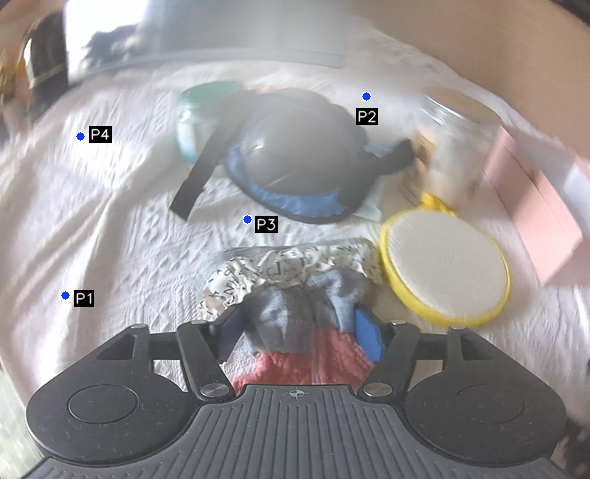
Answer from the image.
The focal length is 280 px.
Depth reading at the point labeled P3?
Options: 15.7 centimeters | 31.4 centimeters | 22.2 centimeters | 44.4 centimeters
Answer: 22.2 centimeters
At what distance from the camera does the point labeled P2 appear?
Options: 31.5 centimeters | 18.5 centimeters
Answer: 31.5 centimeters
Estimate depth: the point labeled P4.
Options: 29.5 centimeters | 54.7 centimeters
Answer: 29.5 centimeters
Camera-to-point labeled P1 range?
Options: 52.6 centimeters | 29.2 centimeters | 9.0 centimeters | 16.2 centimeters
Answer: 16.2 centimeters
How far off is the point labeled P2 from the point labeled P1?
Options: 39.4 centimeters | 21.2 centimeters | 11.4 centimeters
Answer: 39.4 centimeters
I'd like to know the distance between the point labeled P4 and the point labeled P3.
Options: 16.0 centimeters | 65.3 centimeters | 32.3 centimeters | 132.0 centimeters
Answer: 32.3 centimeters
